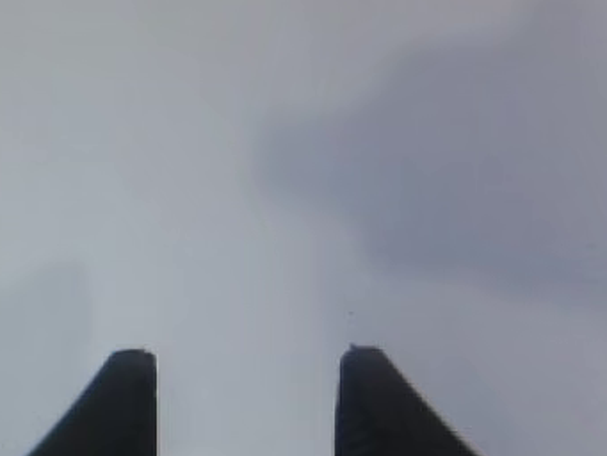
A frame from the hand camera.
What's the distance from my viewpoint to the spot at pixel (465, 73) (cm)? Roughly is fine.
The depth is 26 cm.
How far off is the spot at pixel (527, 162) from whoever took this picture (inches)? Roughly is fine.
I'd estimate 10 in.
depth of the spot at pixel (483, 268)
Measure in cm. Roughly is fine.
Around 25 cm.
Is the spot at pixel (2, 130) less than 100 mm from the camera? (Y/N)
N
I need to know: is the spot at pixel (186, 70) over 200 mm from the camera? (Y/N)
Y
